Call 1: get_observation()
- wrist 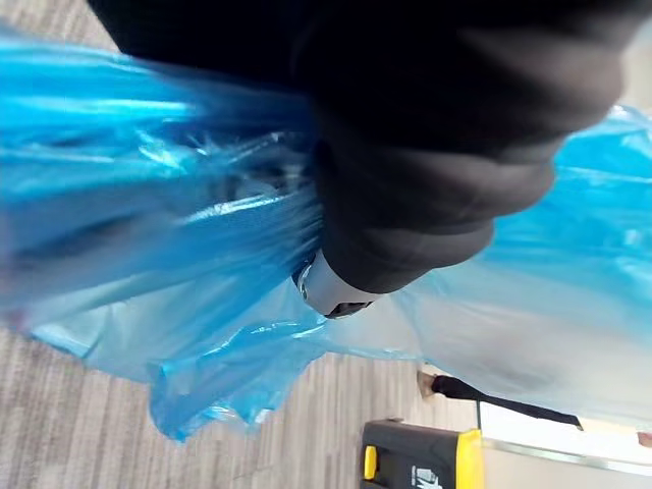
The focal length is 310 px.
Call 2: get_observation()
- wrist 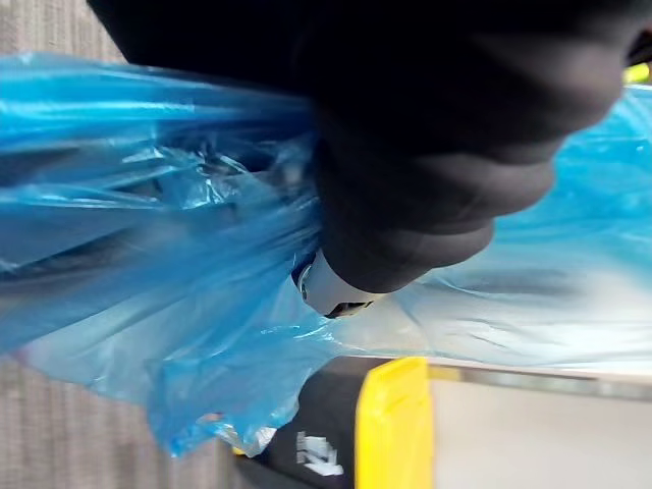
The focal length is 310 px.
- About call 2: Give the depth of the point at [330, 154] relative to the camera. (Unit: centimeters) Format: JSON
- {"value_cm": 6.9}
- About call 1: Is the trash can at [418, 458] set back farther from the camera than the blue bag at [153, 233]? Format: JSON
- {"value": true}
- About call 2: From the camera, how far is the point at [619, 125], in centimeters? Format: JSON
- {"value_cm": 11.8}
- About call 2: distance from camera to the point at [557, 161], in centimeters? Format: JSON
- {"value_cm": 12.4}
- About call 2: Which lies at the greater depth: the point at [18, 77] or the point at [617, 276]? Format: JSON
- {"value": "point at [617, 276]"}
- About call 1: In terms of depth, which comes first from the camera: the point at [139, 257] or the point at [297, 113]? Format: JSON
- {"value": "point at [297, 113]"}
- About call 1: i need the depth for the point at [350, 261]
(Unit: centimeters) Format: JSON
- {"value_cm": 9.4}
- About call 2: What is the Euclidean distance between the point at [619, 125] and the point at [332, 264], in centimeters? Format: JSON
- {"value_cm": 12.4}
